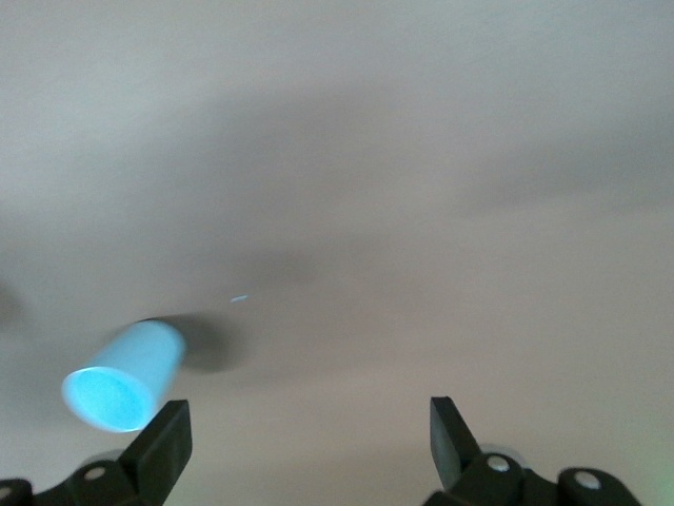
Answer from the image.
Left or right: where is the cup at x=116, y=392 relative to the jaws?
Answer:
left
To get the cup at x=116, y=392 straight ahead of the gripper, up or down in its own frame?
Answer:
down
